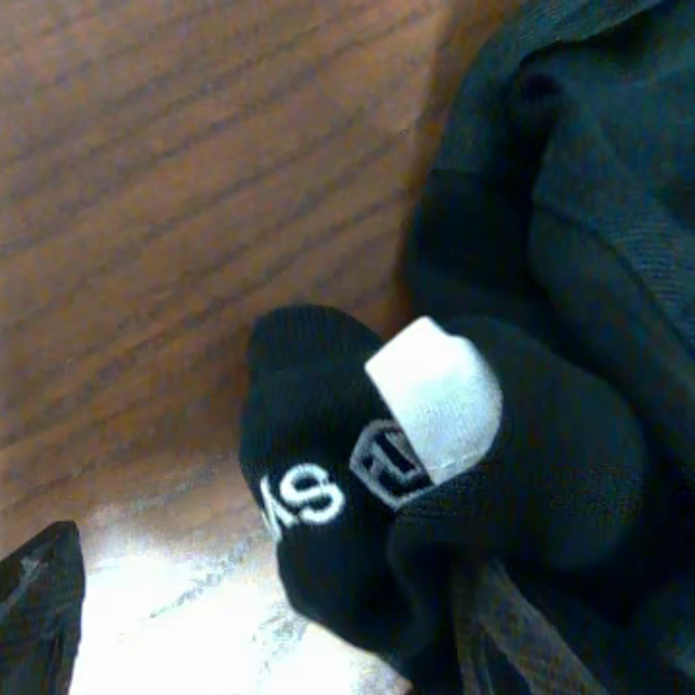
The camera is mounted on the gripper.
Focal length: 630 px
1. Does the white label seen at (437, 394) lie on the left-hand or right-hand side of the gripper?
Right
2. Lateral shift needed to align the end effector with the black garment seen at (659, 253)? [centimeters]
Right by 5.7 cm
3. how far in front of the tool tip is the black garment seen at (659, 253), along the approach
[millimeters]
Roughly 17 mm
